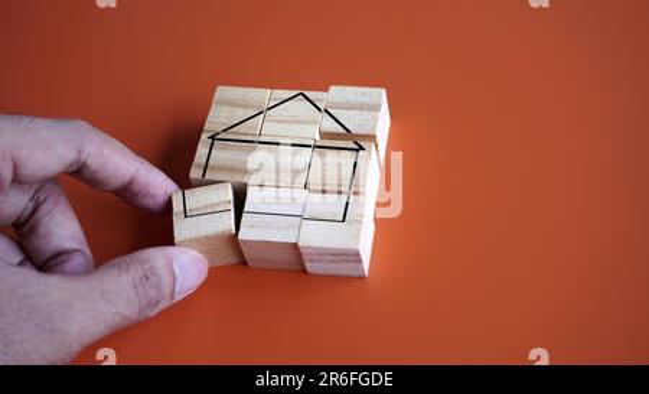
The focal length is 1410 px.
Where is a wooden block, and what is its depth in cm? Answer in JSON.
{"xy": [336, 234], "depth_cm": 55.4}
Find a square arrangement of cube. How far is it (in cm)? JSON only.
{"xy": [286, 179], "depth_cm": 57.2}
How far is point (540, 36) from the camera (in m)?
0.639
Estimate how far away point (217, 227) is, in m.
0.561
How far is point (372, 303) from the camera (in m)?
0.563
